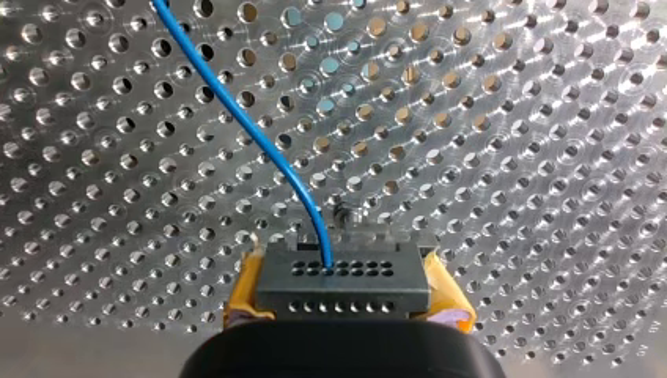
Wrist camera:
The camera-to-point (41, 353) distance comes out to 0.315 m.
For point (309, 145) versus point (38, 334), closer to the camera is point (309, 145).
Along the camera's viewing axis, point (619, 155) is 0.252 m out.
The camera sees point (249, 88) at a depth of 0.237 m.
